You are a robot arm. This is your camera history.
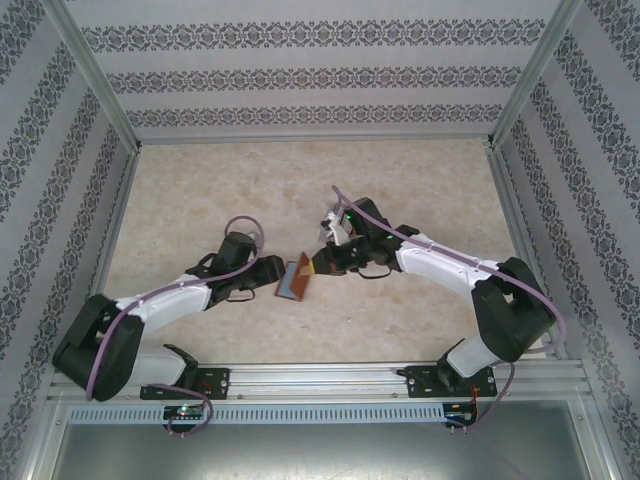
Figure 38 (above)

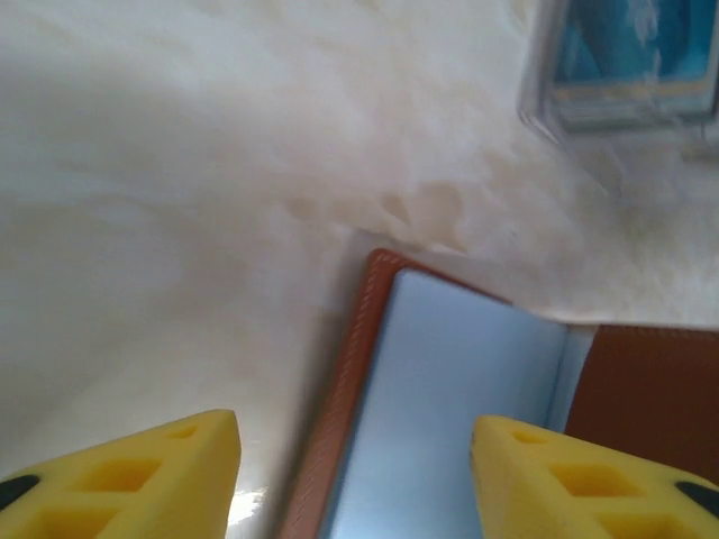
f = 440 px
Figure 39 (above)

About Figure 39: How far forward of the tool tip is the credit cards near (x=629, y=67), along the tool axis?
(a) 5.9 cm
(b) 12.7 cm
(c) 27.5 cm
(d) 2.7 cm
(b) 12.7 cm

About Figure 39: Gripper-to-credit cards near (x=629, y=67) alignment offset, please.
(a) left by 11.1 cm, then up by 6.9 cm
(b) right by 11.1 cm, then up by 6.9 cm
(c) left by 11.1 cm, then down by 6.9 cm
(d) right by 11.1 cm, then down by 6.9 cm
(b) right by 11.1 cm, then up by 6.9 cm

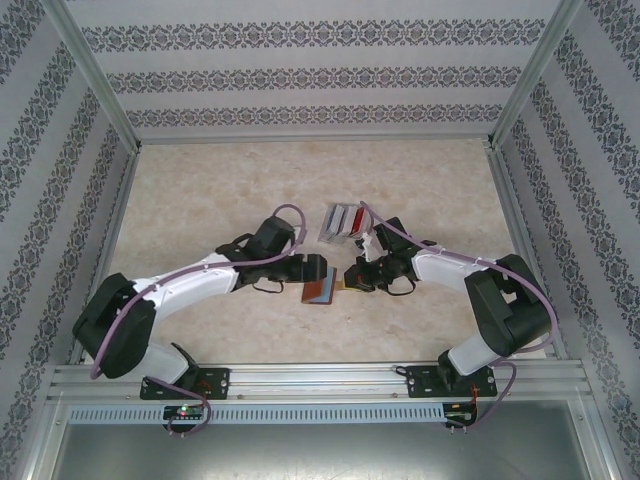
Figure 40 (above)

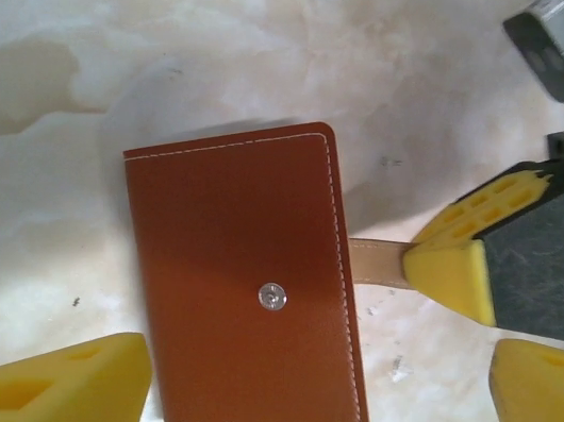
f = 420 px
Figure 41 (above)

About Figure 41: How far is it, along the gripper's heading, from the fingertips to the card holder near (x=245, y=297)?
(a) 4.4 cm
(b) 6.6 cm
(a) 4.4 cm

